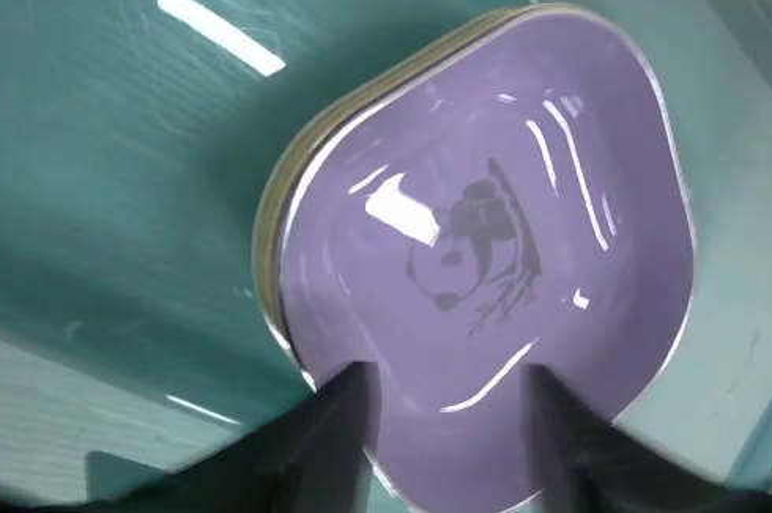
From where the picture was taken, the purple plate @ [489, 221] is about 8 in away.
Measured from the fingertips, the teal plastic bin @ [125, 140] is 4 in away.
